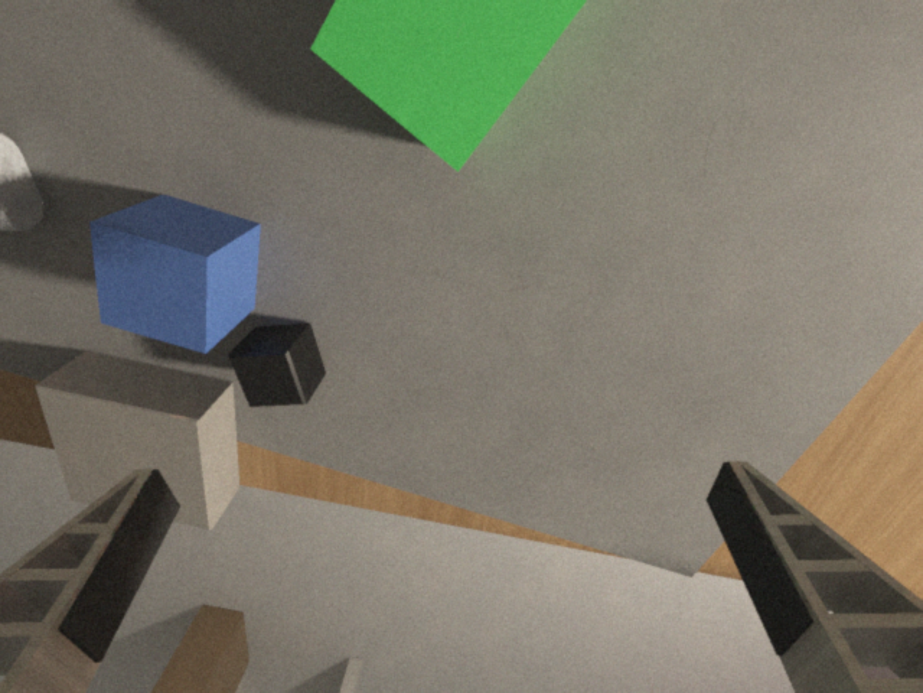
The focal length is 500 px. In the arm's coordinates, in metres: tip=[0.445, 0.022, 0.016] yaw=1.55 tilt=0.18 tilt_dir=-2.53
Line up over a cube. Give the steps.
Cube: at (279, 365)
Where the gripper would land: (481, 273)
Error right in the image ≈ -0.078 m
Error up in the image ≈ -0.031 m
Image right, in the arm's axes = (cos(yaw), sin(yaw)) = (cos(1.55), sin(1.55)) = (0.021, 1.000)
Image up, in the arm's axes = (-sin(yaw), cos(yaw)) = (-1.000, 0.021)
Move = error right × image right + error up × image up = -0.078 × (0.021, 1.000) + (-0.031) × (-1.000, 0.021) = (0.029, -0.079) m
Target = tip + move = (0.445, 0.022) + (0.029, -0.079) = (0.474, -0.057) m
Length of the move = √(0.029² + (-0.079)²) = 0.084 m
Lined up before the move (within 0.02 m)? 0.084 ≥ 0.02, so no
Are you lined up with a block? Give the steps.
Block: at (175, 270)
Where the gripper would land: (481, 273)
Error right in the image ≈ -0.100 m
Error up in the image ≈ 0.014 m
Image right, in the arm's axes = (cos(yaw), sin(yaw)) = (cos(1.55), sin(1.55)) = (0.021, 1.000)
Image up, in the arm's axes = (-sin(yaw), cos(yaw)) = (-1.000, 0.021)
Move = error right × image right + error up × image up = -0.100 × (0.021, 1.000) + 0.014 × (-1.000, 0.021) = (-0.016, -0.100) m
Target = tip + move = (0.445, 0.022) + (-0.016, -0.100) = (0.429, -0.078) m
Length of the move = √((-0.016)² + (-0.100)²) = 0.101 m
Lined up (within 0.02 m)? 0.101 ≥ 0.02, so no
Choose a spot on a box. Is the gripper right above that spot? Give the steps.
Box: at (143, 430)
Where the gripper would land: (481, 273)
Error right in the image ≈ -0.146 m
Error up in the image ≈ -0.064 m
Image right, in the arm's axes = (cos(yaw), sin(yaw)) = (cos(1.55), sin(1.55)) = (0.021, 1.000)
Image up, in the arm's axes = (-sin(yaw), cos(yaw)) = (-1.000, 0.021)
Move = error right × image right + error up × image up = -0.146 × (0.021, 1.000) + (-0.064) × (-1.000, 0.021) = (0.061, -0.147) m
Target = tip + move = (0.445, 0.022) + (0.061, -0.147) = (0.506, -0.125) m
Length of the move = √(0.061² + (-0.147)²) = 0.159 m
Lined up (within 0.02 m)? 0.159 ≥ 0.02, so no
